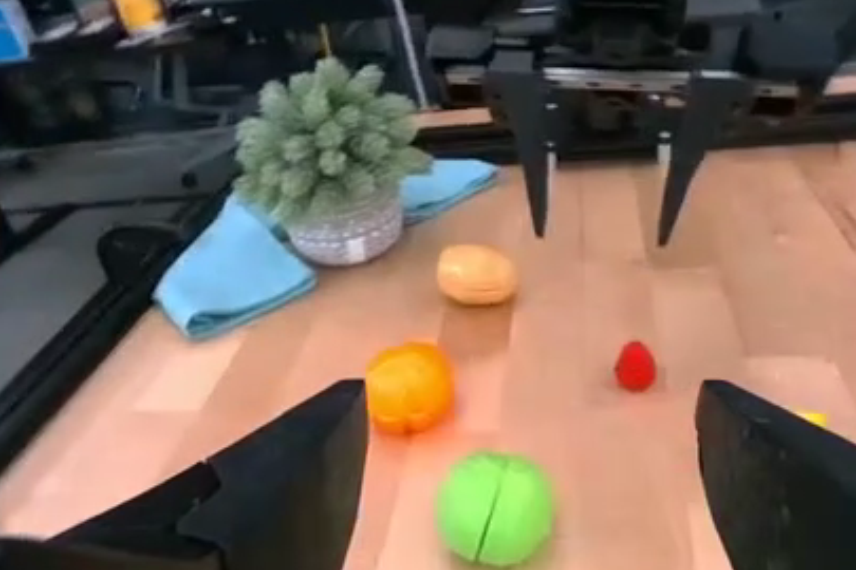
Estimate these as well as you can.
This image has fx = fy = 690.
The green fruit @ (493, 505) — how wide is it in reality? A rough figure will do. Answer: 5 cm
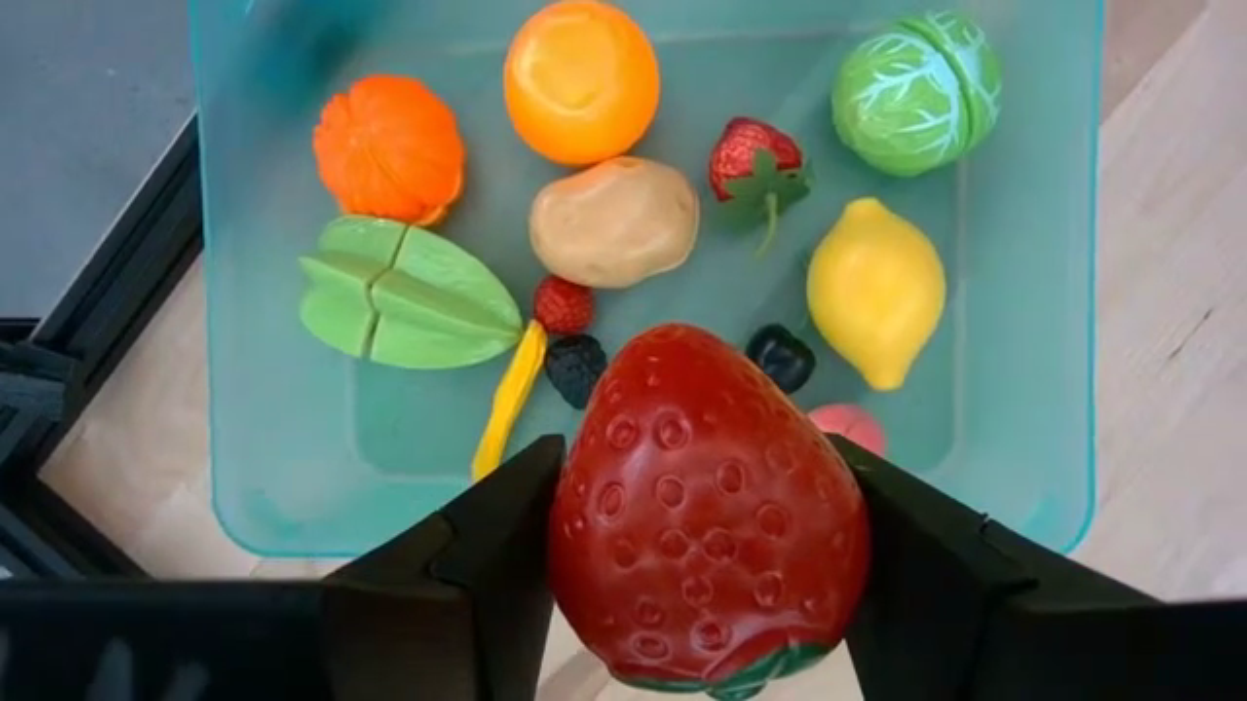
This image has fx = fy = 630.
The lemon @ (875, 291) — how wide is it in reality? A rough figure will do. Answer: 5 cm
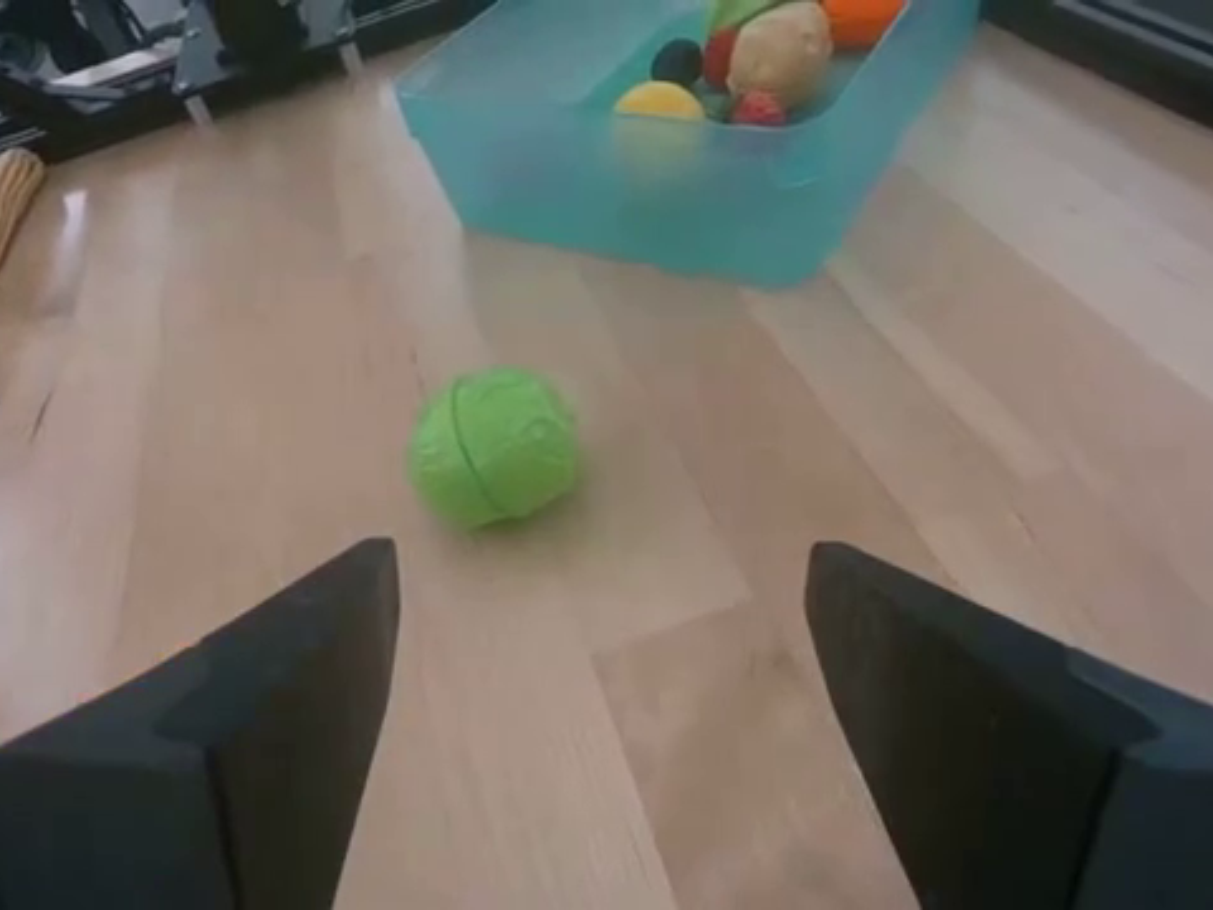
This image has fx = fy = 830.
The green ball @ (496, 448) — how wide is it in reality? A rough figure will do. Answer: 5 cm
